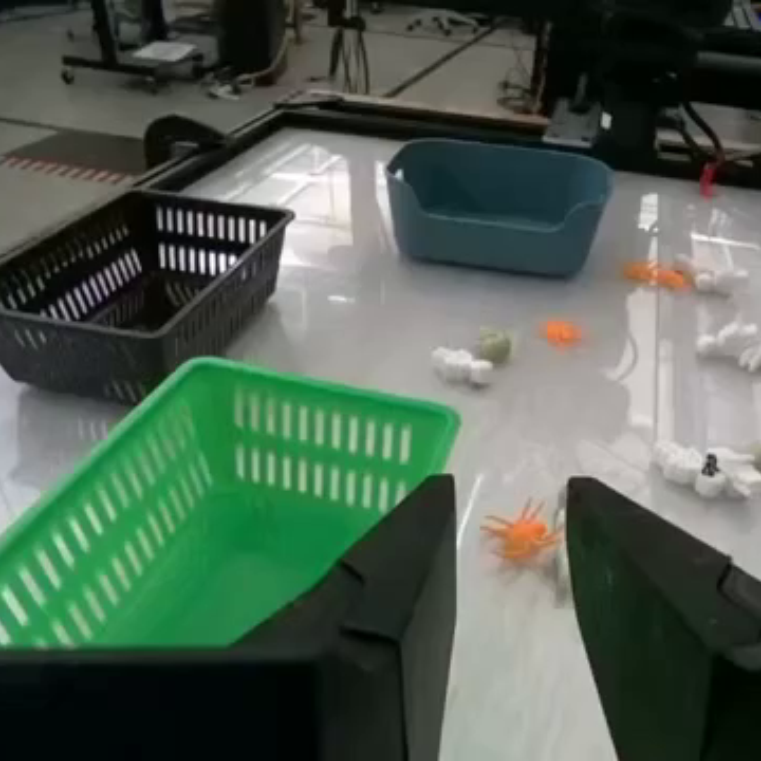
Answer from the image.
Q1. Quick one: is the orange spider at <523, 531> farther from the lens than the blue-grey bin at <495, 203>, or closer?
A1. Closer.

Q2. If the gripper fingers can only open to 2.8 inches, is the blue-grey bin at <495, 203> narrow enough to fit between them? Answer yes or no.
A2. No.

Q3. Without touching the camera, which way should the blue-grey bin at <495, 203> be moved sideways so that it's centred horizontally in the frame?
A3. Left.

